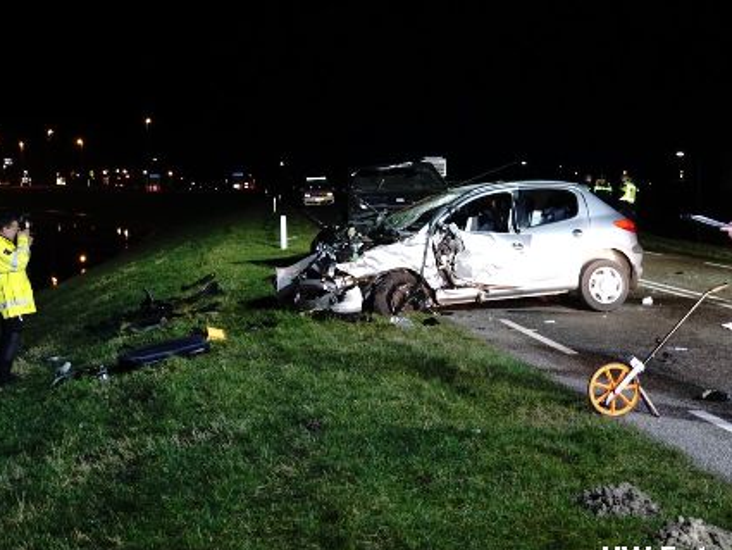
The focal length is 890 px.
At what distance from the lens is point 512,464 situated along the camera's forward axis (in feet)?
17.3

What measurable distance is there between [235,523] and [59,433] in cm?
289

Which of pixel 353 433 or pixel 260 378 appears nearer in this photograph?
pixel 353 433

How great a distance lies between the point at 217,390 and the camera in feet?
24.2

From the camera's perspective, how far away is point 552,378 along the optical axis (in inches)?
314

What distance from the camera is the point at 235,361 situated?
8.45 metres

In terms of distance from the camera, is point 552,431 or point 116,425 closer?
point 552,431

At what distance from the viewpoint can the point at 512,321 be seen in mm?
11292

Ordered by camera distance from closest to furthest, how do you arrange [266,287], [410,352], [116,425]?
[116,425], [410,352], [266,287]

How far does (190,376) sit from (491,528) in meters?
4.06

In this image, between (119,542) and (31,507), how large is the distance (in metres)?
1.10

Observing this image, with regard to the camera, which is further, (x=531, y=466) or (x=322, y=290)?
(x=322, y=290)

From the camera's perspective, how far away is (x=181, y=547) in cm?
449

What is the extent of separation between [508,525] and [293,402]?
274 centimetres

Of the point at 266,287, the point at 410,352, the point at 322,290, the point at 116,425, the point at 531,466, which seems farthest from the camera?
the point at 266,287

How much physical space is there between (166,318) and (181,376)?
4099 mm

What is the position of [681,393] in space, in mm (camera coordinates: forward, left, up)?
(7411, -2667, -1008)

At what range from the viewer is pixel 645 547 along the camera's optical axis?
4155mm

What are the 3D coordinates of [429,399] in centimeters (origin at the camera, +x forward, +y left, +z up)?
(692, -50, -96)

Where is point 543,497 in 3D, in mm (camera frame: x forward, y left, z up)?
(4787, -958, -1199)

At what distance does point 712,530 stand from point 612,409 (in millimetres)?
2338

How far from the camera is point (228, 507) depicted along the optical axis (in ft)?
16.1

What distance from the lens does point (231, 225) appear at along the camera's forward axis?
3354 centimetres
